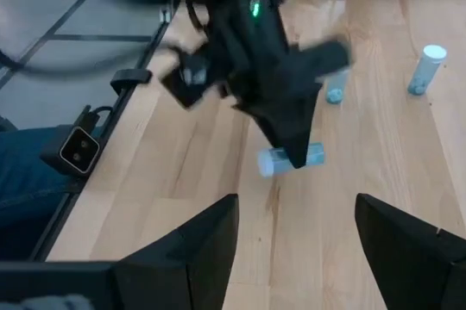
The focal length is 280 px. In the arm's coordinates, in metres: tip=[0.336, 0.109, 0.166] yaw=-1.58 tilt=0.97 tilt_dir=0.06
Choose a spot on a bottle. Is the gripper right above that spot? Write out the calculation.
Bottle: at (434, 56)
Spot straight below the gripper: (299, 288)
Gap right in the image ≈ 0.173 m
Gap up in the image ≈ 0.240 m
Image right, in the arm's axes = (cos(yaw), sin(yaw)) = (cos(-1.58), sin(-1.58)) = (-0.009, -1.000)
Image up, in the arm's axes = (-sin(yaw), cos(yaw)) = (1.000, -0.009)
Move = gap right × image right + gap up × image up = 0.173 × (-0.009, -1.000) + 0.240 × (1.000, -0.009) = (0.238, -0.175) m
Goal = tip + move = (0.336, 0.109) + (0.238, -0.175) = (0.574, -0.066) m
Distance to move = √(0.238² + (-0.175)²) = 0.295 m
Lined up (within 0.02 m)? 0.295 ≥ 0.02, so no
